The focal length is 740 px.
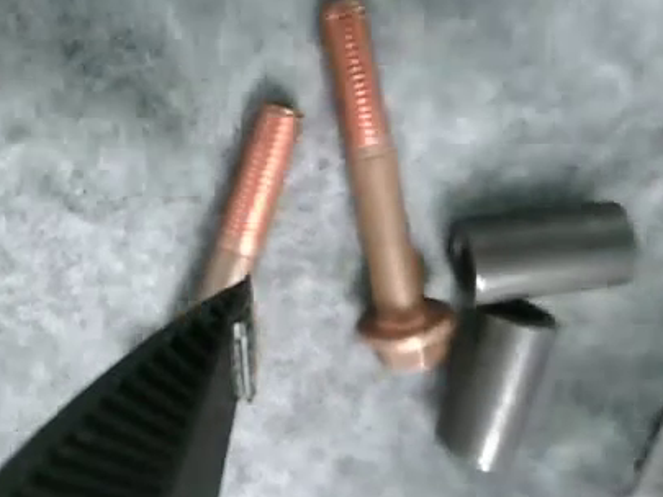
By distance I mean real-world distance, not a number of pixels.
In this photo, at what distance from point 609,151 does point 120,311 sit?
108 millimetres

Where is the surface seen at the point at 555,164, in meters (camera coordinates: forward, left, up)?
(0.156, -0.047, 0.018)

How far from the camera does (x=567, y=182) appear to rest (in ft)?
0.519

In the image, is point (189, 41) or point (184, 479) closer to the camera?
point (184, 479)

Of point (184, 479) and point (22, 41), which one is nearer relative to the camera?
point (184, 479)

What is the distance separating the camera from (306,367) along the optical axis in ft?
0.539

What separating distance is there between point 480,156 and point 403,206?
19 millimetres

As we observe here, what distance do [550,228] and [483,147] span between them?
2.1cm

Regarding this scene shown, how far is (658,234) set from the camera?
6.56 inches

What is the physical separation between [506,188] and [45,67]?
95mm

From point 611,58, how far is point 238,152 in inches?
3.05

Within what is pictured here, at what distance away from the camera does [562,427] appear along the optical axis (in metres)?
0.180

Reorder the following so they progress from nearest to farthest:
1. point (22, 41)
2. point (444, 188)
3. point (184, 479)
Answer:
1. point (184, 479)
2. point (22, 41)
3. point (444, 188)

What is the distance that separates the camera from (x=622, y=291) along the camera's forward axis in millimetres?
170

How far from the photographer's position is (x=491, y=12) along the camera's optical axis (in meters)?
0.143

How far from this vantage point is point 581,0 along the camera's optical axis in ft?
0.476

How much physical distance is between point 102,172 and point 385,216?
0.056 metres

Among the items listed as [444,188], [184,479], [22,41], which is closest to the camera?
[184,479]

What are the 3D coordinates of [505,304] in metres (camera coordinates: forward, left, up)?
(0.162, -0.037, -0.012)

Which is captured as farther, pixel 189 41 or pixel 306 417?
pixel 306 417

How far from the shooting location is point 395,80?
0.474 ft

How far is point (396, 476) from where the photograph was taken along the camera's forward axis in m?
0.178

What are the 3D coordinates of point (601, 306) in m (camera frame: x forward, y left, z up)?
(0.171, -0.060, -0.013)
